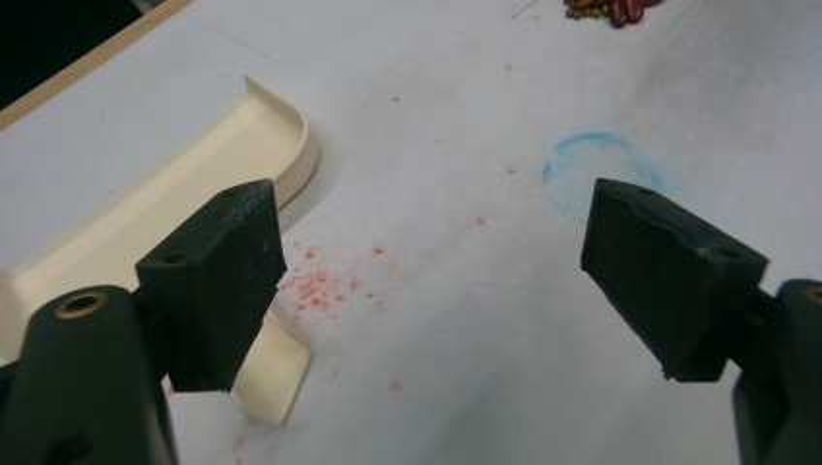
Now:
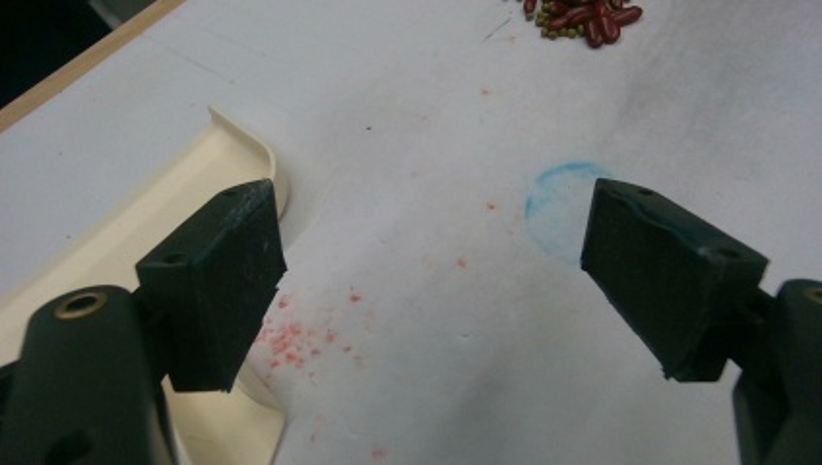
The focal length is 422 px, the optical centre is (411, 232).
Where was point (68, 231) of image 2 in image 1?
[111, 187]
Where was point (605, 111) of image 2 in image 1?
[625, 86]
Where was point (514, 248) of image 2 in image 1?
[531, 209]
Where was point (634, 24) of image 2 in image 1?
[658, 5]
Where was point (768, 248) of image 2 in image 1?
[777, 214]
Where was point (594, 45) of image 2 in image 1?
[617, 25]
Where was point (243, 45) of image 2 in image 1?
[277, 22]
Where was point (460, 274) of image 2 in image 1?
[479, 231]
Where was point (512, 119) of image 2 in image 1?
[534, 92]
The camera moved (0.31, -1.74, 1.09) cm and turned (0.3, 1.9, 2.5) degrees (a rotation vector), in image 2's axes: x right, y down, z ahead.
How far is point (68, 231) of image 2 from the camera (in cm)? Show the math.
Match in image 1: (111, 187)
Lens distortion: small
Without the rotation = (111, 187) rotated by (-0.3, -1.9, -2.5) degrees = (88, 202)
Disparity in y = 202 − 231 = -29 px
Pixels from centre = 202 − 232 = -30 px
Depth = (focal length × move down − pixels from centre × move ahead) ÷ disparity = (422 × (-1.74) − (-30) × 1.09) ÷ (-29) = (-734.28 − (-32.7)) ÷ (-29) = -701.58 ÷ (-29) = 24.2 cm
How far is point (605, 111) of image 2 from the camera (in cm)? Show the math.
Match in image 1: (625, 86)
Lens distortion: small
Without the rotation = (625, 86) rotated by (-0.3, -1.9, -2.5) degrees = (601, 82)
Disparity in y = 82 − 111 = -29 px
Pixels from centre = 82 − 232 = -150 px
Depth = (focal length × move down − pixels from centre × move ahead) ÷ disparity = (422 × (-1.74) − (-150) × 1.09) ÷ (-29) = (-734.28 − (-163.5)) ÷ (-29) = -570.78 ÷ (-29) = 19.7 cm
